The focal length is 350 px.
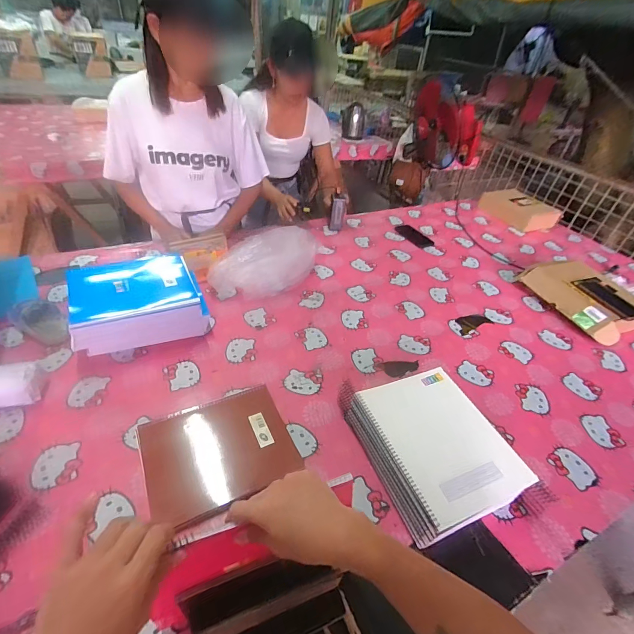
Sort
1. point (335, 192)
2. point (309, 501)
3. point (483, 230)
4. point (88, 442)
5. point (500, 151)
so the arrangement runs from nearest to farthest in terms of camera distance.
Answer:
point (309, 501)
point (88, 442)
point (335, 192)
point (483, 230)
point (500, 151)

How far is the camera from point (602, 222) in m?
1.592

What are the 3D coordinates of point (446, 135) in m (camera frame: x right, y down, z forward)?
(0.674, -0.951, 1.831)

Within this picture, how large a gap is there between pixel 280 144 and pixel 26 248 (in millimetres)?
1604

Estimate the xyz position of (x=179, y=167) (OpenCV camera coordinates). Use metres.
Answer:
(-0.428, -0.466, 1.092)

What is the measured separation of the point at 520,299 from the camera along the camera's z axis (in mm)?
1158

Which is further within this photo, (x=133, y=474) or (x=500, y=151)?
(x=500, y=151)

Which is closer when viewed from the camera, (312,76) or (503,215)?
(312,76)

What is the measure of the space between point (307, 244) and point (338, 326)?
1.008 feet

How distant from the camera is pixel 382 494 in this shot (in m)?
0.622

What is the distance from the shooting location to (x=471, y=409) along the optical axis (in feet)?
2.200

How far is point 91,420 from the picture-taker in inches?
26.84

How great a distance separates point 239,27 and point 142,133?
0.414m

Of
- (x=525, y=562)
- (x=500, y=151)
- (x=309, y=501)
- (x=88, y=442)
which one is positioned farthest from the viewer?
(x=500, y=151)

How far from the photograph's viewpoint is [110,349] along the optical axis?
771mm

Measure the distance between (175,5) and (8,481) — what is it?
3.722ft

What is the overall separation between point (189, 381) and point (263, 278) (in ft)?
1.168

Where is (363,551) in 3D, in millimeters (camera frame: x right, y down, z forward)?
(44, 226, 337)

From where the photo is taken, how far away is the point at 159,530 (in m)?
0.328

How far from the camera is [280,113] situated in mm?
1435

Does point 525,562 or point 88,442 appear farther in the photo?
point 88,442

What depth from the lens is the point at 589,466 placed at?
0.711 meters

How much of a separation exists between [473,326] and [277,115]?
3.740ft
